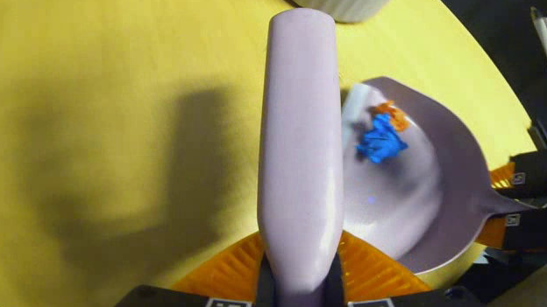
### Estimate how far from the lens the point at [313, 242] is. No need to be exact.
approximately 0.10 m

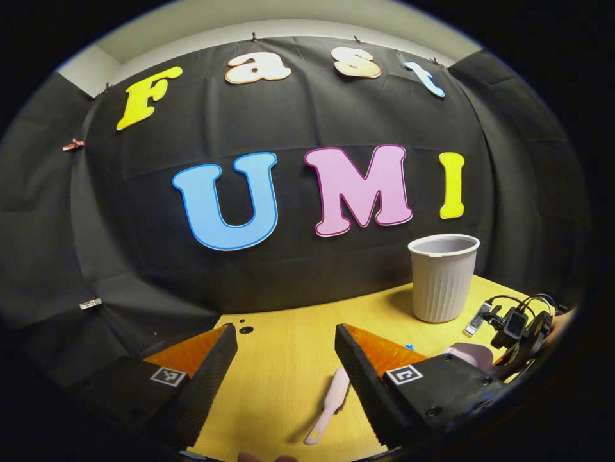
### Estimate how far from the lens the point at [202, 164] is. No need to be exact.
approximately 0.56 m

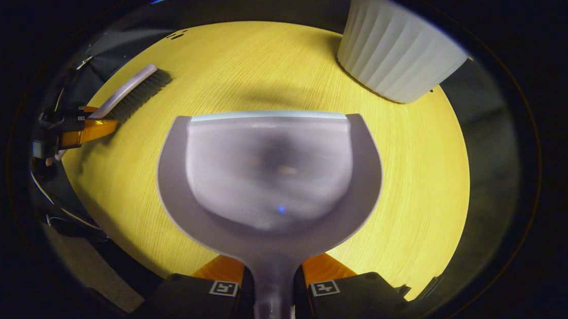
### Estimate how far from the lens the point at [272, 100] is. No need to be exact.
approximately 0.23 m

